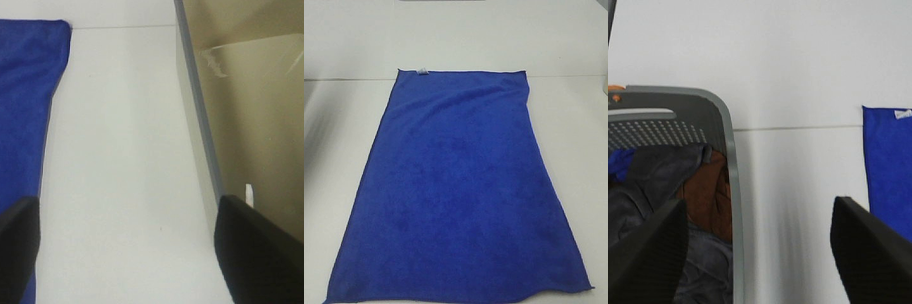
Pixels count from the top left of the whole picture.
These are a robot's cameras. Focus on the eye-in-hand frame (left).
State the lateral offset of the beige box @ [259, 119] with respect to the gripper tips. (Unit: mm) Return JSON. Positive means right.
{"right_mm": 199}
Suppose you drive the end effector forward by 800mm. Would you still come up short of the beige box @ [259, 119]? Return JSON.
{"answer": false}
